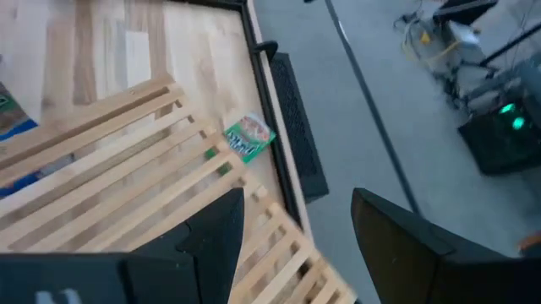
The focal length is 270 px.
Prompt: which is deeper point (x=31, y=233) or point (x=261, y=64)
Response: Point (x=261, y=64)

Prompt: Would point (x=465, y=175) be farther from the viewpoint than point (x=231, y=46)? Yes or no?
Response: Yes

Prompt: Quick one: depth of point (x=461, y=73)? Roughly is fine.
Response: Around 9 feet

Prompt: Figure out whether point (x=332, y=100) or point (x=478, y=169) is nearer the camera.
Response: Point (x=332, y=100)

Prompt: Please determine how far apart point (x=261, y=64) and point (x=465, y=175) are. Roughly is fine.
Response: Around 7 feet

